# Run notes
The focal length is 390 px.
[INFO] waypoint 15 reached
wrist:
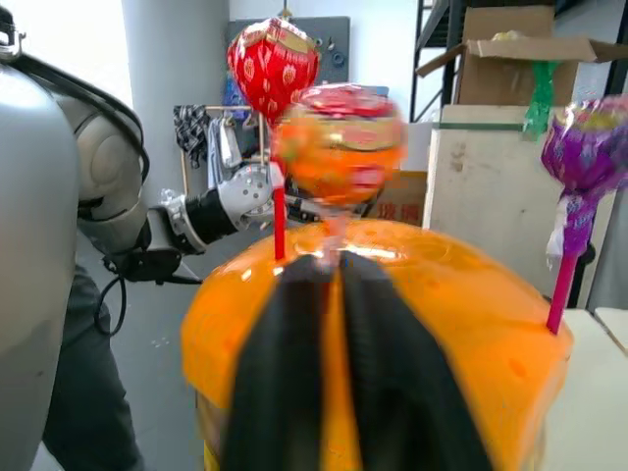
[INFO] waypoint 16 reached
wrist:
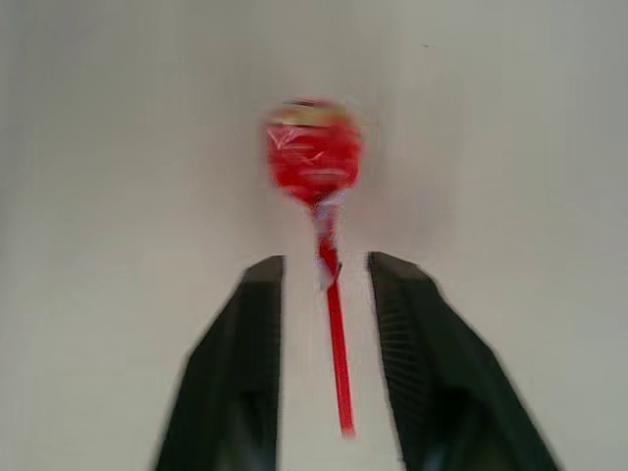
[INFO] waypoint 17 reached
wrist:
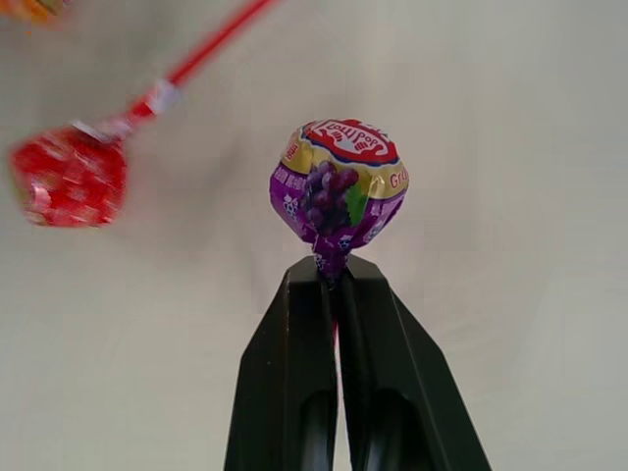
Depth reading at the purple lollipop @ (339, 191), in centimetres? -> It's roughly 8.3 centimeters from the lens.
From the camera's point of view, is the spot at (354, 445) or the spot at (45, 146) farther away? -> The spot at (45, 146), it's more distant.
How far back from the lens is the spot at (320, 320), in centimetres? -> Around 7.1 centimeters.
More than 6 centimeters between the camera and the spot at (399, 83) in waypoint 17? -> Yes.
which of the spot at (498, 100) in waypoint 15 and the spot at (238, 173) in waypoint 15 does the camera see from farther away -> It would be the spot at (498, 100) in waypoint 15.
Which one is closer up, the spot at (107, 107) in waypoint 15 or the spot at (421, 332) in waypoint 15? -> The spot at (421, 332) in waypoint 15 is in front.
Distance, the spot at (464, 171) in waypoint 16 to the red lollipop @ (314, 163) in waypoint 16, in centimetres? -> Roughly 5.2 centimeters.
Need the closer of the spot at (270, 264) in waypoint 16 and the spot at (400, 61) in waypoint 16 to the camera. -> the spot at (270, 264) in waypoint 16
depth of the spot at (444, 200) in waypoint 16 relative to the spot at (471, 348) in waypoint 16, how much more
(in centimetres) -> It's 5.3 centimeters deeper.
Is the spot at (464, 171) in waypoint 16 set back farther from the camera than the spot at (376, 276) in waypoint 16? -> Yes.
